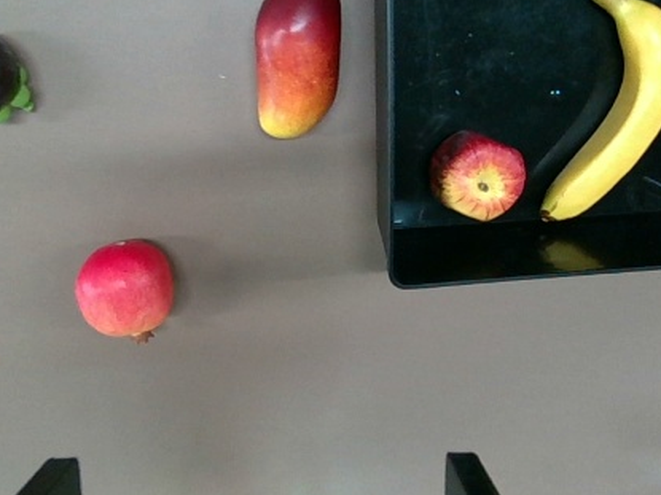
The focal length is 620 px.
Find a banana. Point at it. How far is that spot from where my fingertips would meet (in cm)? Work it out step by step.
Where the fingertips would meet: at (267, 469), depth ~ 16.4 cm
Banana: at (649, 42), depth ~ 46.9 cm
Forward = object depth - fingertip depth = 46.9 - 16.4 = 30.5 cm
Right of the fingertips ~ 27.3 cm
Down from the fingertips ~ -21.1 cm
Straight-line distance = sqrt(forward**2 + right**2 + down**2) = sqrt(30.5**2 + 27.3**2 + (-21.1)**2) = 46.1 cm
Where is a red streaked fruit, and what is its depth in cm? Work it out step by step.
Location: (126, 277)
Opposite edges: (113, 336), (137, 239)
Size in pixels = sqrt((137 - 113)**2 + (336 - 239)**2) = 100 px
True size ~ 8.1 cm
Depth = focal length * true size / size in pixels = 620 * 8.1 / 100 = 50.2 cm
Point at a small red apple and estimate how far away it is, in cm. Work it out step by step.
Location: (480, 174)
Opposite edges: (431, 157), (520, 194)
Size in pixels = sqrt((520 - 431)**2 + (194 - 157)**2) = 96 px
True size ~ 7.4 cm
Depth = focal length * true size / size in pixels = 620 * 7.4 / 96 = 47.8 cm
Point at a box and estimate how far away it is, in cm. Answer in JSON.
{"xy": [497, 46], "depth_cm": 49.9}
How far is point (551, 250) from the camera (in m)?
0.498
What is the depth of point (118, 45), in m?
0.475
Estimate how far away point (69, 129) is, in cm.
49.5
